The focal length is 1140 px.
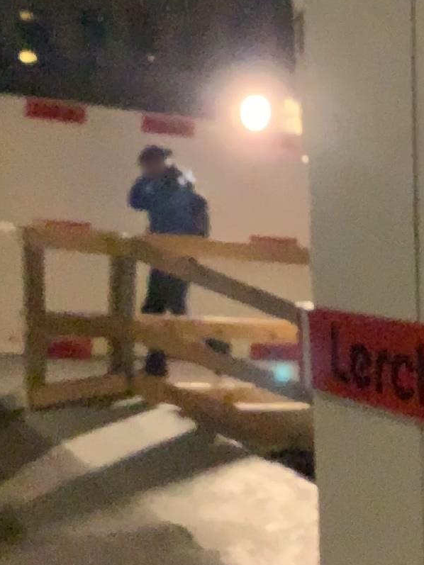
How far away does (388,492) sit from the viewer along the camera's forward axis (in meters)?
1.11

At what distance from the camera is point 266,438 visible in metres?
1.03

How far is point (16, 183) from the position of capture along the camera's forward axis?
3.30 ft

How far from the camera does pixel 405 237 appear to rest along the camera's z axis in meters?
1.03

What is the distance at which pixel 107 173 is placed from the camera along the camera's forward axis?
3.36ft

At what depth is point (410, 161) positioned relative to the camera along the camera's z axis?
1017 millimetres

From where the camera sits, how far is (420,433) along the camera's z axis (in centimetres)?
106
